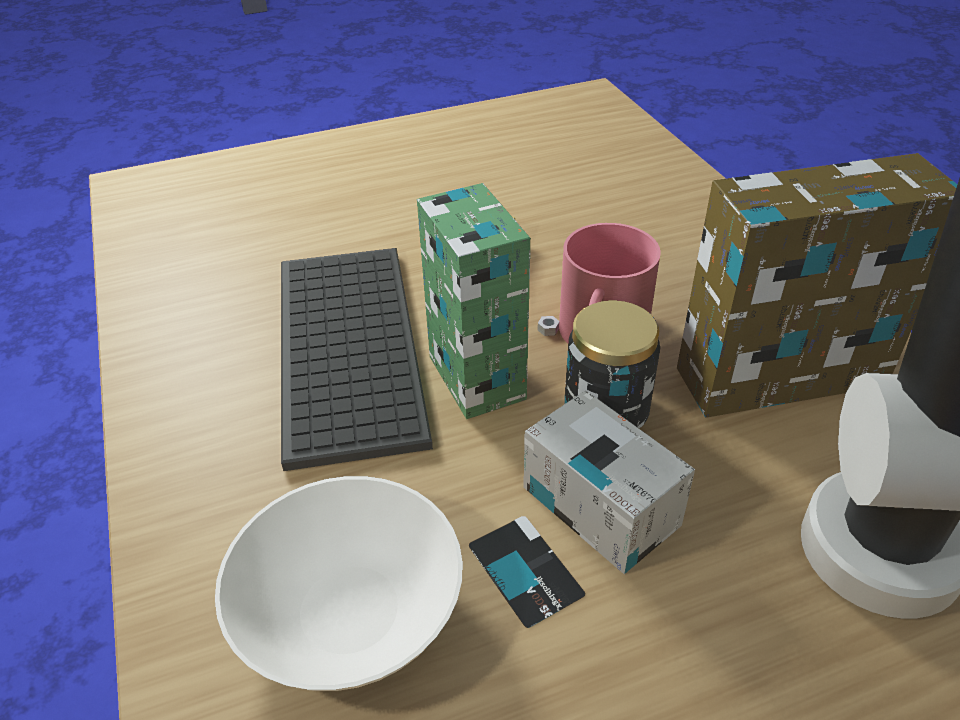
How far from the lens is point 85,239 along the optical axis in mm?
2195

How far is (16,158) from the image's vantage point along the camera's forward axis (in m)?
2.535

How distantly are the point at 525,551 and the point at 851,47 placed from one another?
3.029 metres

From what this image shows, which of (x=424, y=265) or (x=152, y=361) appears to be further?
(x=152, y=361)

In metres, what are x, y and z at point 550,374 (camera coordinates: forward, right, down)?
(0.795, 0.068, 0.014)

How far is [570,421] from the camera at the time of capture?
0.651 meters

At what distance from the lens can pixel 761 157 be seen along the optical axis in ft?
8.023

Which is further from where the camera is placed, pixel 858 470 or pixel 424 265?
pixel 424 265

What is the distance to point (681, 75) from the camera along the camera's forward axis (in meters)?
2.883

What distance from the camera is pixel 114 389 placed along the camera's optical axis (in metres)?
0.792

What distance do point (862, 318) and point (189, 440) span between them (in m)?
0.599

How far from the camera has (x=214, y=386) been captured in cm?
79.2

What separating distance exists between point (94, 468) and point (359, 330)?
1029 mm

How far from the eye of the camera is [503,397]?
2.473 ft

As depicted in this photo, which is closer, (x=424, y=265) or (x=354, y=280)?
(x=424, y=265)

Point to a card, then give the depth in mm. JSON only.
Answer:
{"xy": [526, 571], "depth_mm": 632}

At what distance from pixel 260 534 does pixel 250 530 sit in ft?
0.033

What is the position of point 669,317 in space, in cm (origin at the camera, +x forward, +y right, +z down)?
(85.5, 19.7, -4.4)

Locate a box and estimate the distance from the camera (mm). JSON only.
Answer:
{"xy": [476, 297], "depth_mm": 664}
